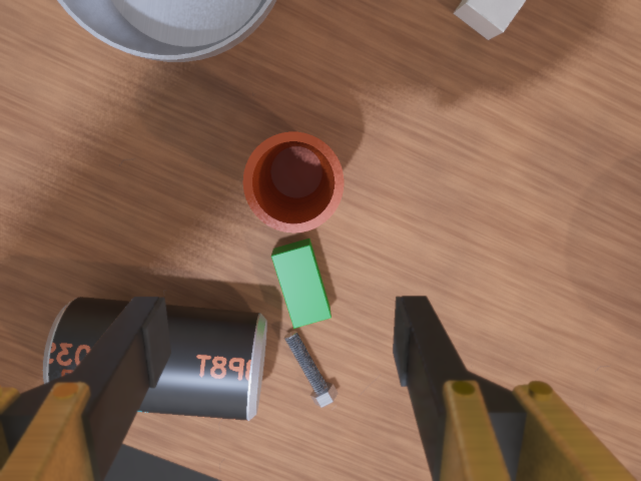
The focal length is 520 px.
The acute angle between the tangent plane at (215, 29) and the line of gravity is 90 deg.
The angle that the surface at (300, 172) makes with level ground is 0 deg.
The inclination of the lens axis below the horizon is 78 deg.
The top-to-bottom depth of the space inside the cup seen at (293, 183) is 74 millimetres.
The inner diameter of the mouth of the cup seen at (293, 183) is 42 millimetres.
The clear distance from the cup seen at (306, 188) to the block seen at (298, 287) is 21 millimetres.
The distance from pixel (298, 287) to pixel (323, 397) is 82 millimetres.
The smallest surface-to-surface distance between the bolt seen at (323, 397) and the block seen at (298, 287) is 8 millimetres.
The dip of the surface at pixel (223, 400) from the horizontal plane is 14 deg.
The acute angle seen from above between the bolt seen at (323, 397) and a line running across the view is 62 deg.
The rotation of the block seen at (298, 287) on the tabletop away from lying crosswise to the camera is 74 deg.
